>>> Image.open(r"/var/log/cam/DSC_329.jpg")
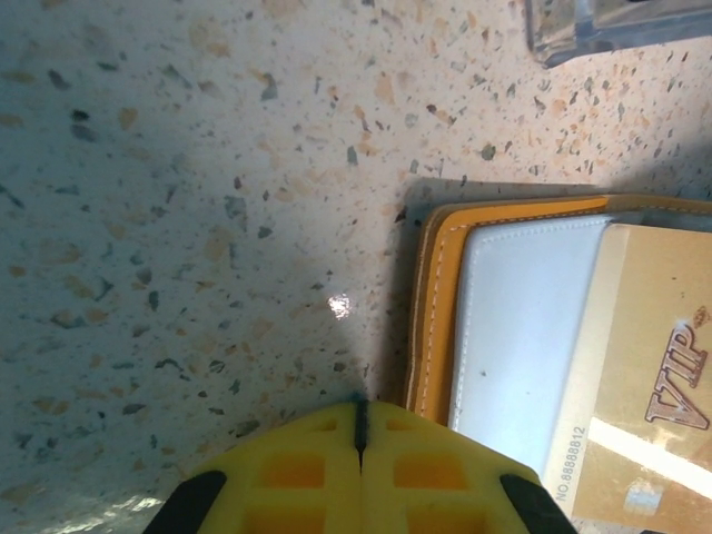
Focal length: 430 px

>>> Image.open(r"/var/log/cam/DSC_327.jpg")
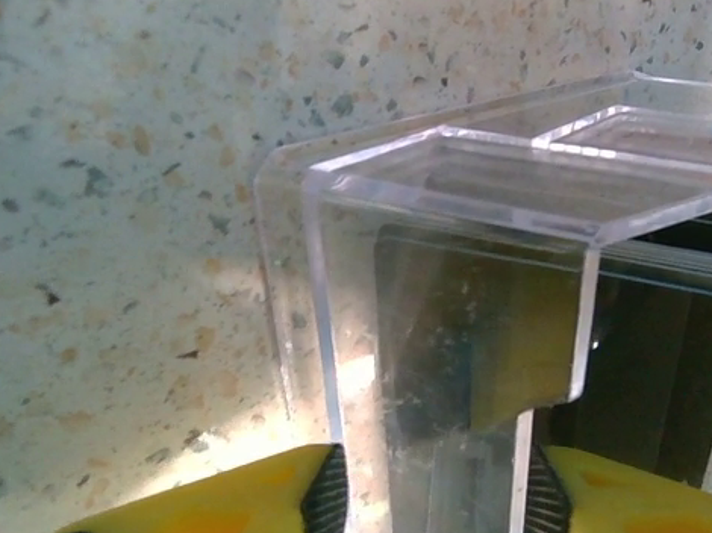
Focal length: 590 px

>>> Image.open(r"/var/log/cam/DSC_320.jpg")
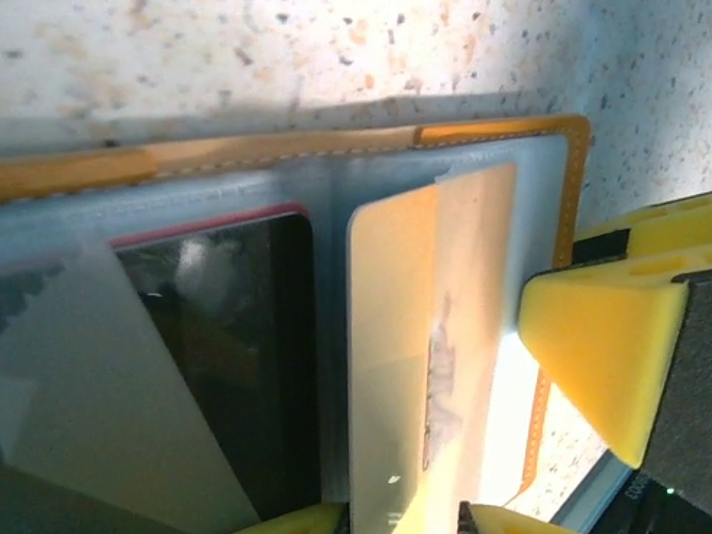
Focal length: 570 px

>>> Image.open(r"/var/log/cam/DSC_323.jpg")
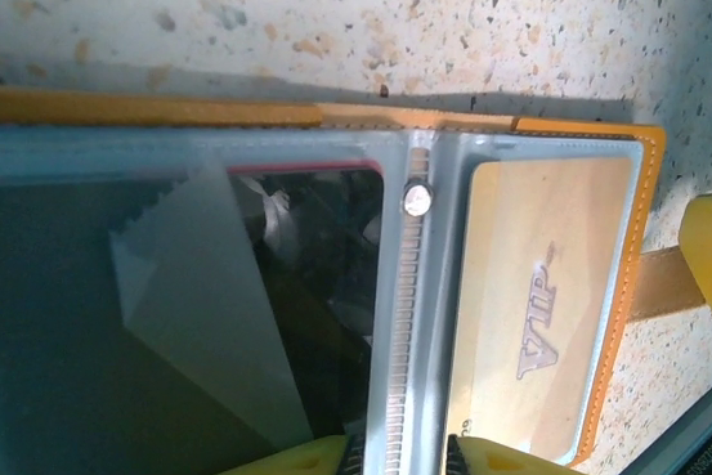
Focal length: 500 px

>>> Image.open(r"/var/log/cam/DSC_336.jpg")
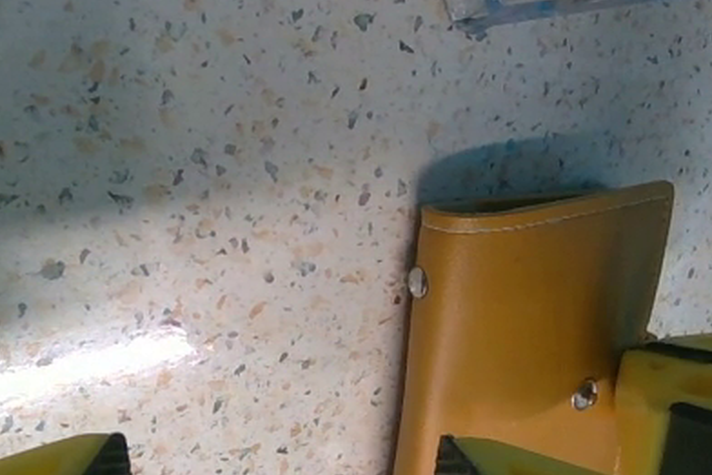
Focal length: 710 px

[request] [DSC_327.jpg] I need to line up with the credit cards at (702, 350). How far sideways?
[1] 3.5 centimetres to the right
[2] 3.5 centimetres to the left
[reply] [1]
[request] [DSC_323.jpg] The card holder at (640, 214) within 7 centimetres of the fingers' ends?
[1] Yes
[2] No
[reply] [2]
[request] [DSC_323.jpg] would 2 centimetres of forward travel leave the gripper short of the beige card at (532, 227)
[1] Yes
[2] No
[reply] [1]
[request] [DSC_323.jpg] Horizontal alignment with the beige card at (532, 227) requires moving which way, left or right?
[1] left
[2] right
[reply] [2]
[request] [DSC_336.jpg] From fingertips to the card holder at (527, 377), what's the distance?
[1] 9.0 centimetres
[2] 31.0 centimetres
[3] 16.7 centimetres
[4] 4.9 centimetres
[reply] [1]
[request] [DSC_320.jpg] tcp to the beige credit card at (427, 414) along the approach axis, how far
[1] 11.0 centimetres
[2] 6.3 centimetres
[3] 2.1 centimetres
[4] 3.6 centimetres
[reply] [3]
